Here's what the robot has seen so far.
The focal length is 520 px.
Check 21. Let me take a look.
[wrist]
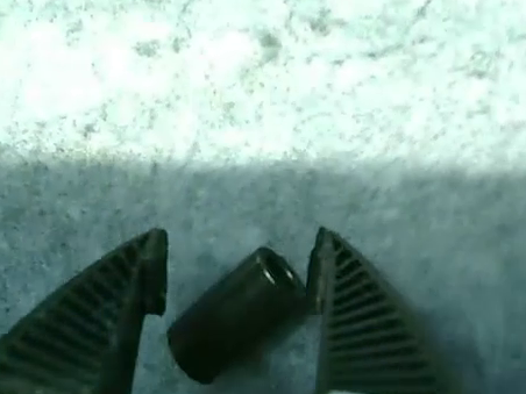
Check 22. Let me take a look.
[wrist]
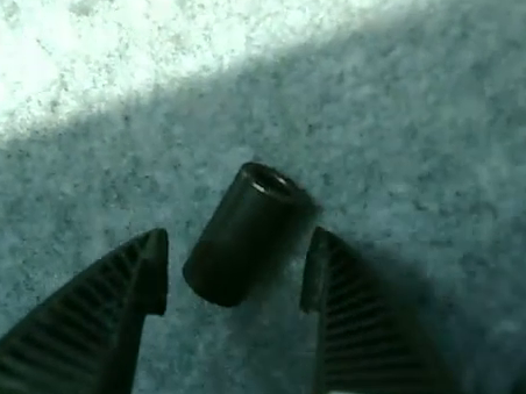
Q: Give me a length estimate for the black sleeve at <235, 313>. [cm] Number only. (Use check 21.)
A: 3.8
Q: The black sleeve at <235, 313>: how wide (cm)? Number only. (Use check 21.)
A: 1.8
